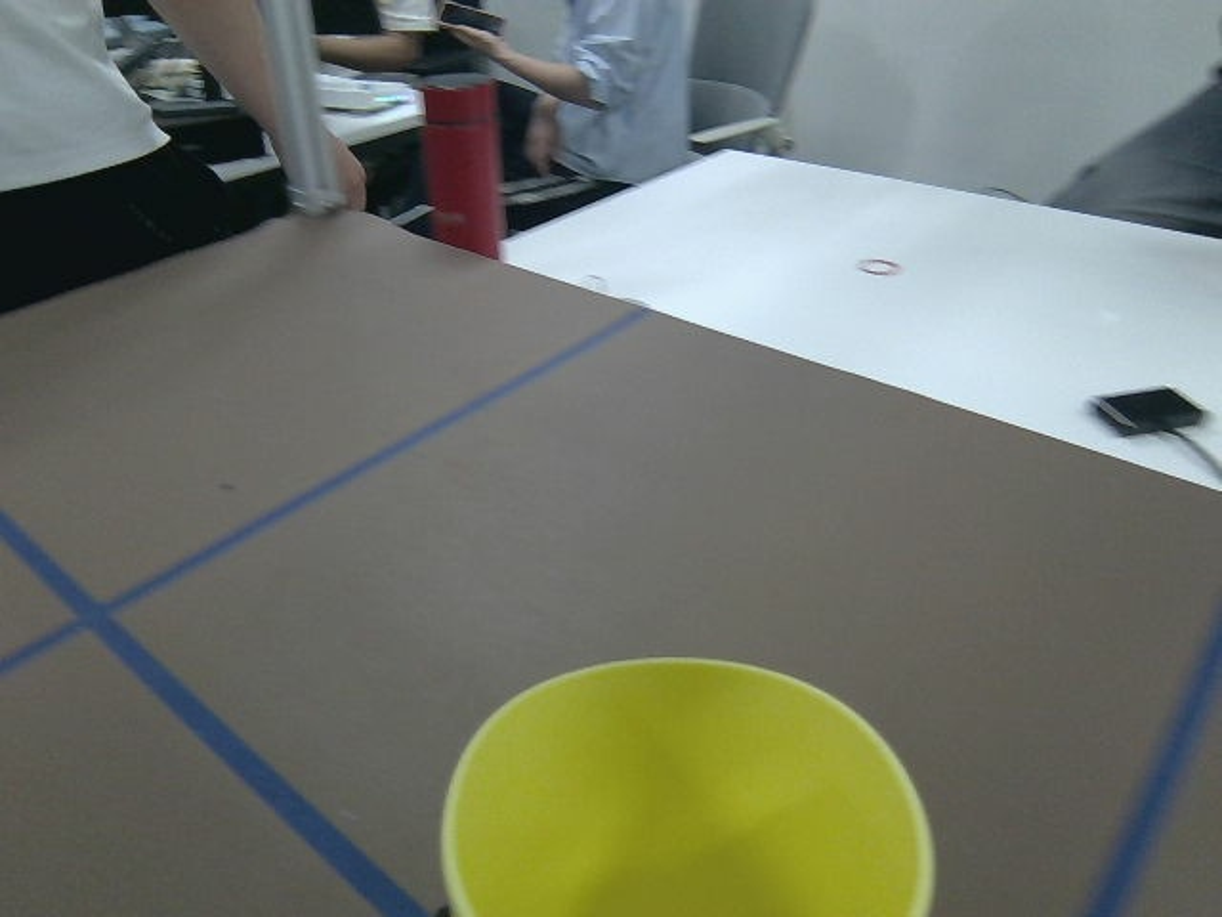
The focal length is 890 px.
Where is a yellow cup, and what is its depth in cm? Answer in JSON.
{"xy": [642, 788], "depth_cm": 15.7}
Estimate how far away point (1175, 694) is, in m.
0.35
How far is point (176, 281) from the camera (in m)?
0.80
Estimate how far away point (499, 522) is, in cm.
47.0
